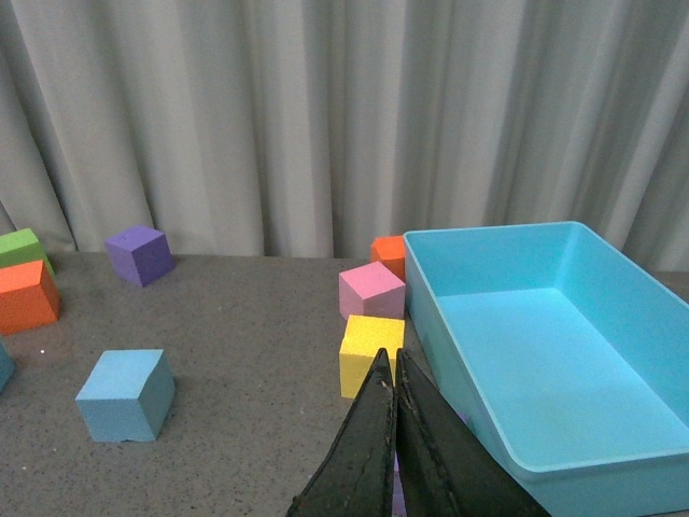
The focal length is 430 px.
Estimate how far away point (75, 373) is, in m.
0.466
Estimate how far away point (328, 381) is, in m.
0.452
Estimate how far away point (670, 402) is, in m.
0.414
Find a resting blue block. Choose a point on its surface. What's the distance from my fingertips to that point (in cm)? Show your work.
Where the fingertips would meet: at (378, 360), depth ~ 10.0 cm
Resting blue block: at (125, 397), depth ~ 36.0 cm
Ahead = object depth - fingertip depth = 36.0 - 10.0 = 26.0 cm
Right of the fingertips ~ -19.4 cm
Down from the fingertips ~ 9.1 cm
Distance = sqrt(ahead**2 + right**2 + down**2) = sqrt(26.0**2 + (-19.4)**2 + 9.1**2) = 33.7 cm
